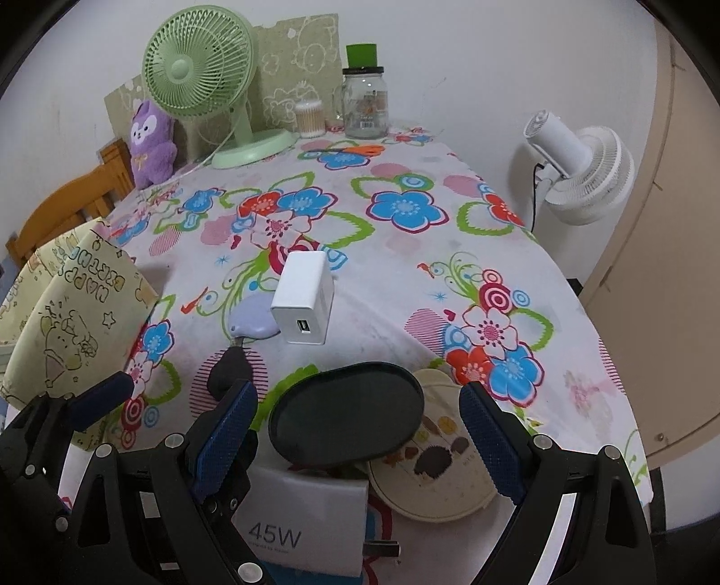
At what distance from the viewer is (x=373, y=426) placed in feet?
0.37

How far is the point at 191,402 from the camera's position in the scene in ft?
0.48

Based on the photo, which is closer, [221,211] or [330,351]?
[330,351]

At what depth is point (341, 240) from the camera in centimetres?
23.5

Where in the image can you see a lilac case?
(252, 322)

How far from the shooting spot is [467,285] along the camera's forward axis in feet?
0.63

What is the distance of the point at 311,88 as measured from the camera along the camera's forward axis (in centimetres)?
44.7

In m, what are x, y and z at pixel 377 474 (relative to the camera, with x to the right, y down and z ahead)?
(0.009, 0.077, 0.113)

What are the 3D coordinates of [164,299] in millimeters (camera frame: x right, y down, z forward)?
(-177, -8, 209)

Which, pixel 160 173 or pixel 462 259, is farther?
pixel 160 173

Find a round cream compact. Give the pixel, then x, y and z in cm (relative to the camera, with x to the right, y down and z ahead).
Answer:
[431, 477], at (3.5, 7.9, 10.9)

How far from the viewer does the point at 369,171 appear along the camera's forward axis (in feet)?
1.08

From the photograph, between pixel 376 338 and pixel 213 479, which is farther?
pixel 376 338

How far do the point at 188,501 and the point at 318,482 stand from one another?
63 millimetres

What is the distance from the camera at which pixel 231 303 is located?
0.20 metres

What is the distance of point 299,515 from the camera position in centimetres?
8.7

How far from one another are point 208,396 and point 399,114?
64.0 cm

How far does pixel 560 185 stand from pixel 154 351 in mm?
764
